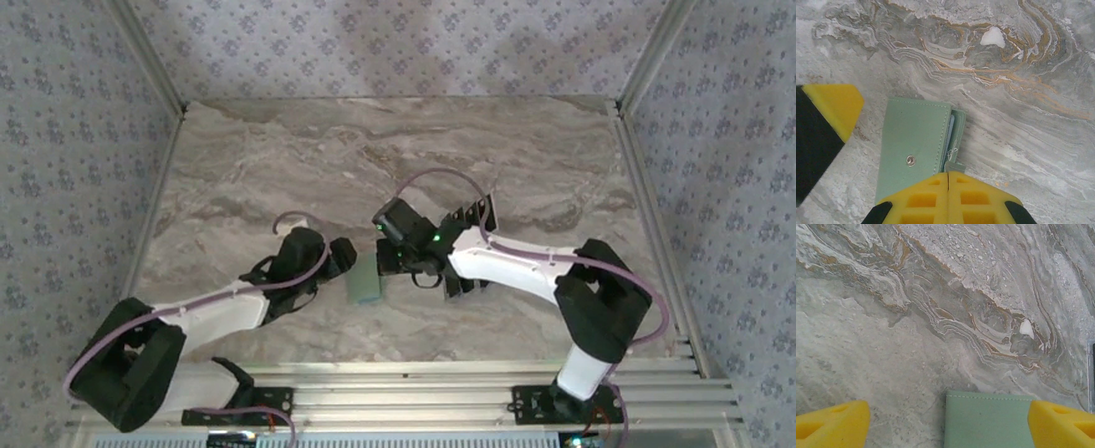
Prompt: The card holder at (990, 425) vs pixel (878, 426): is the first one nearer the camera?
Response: No

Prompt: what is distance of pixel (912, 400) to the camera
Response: 0.130m

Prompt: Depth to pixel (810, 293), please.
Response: 0.110m

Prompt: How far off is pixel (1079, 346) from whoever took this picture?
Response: 0.244m

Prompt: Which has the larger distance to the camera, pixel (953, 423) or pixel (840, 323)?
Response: Pixel (953, 423)

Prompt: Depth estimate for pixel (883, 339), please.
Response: 0.126m

